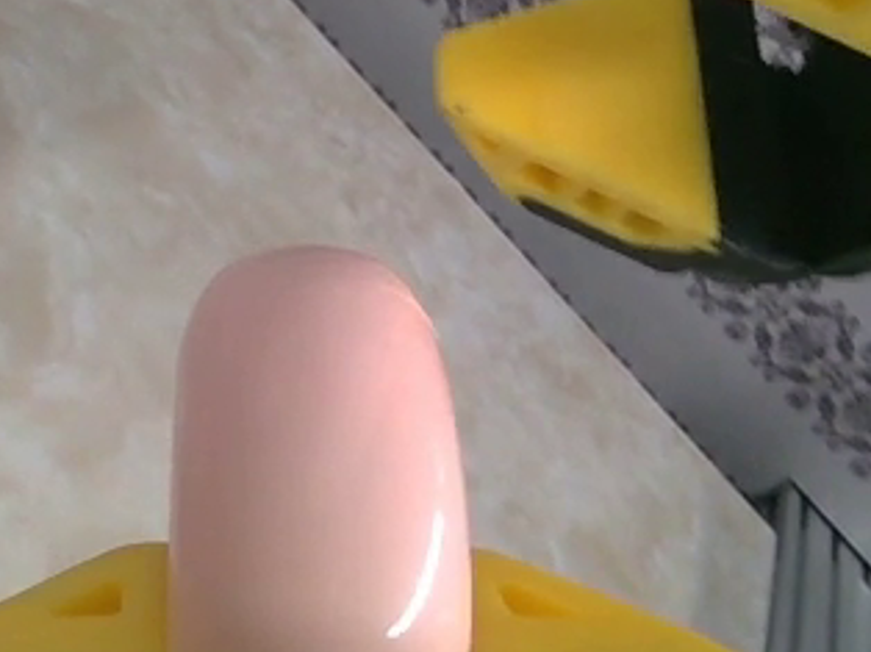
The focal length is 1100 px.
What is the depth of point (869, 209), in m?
0.199
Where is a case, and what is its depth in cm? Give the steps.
Location: (317, 511)
Opposite edges: (170, 557), (472, 557)
Size in the image = 472 − 170 = 302 px
Physical size ≈ 1.9 cm
Depth = focal length × physical size ÷ size in the image = 1100 × 1.9 ÷ 302 = 6.9 cm
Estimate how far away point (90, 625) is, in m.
0.075
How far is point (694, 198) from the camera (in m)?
0.208
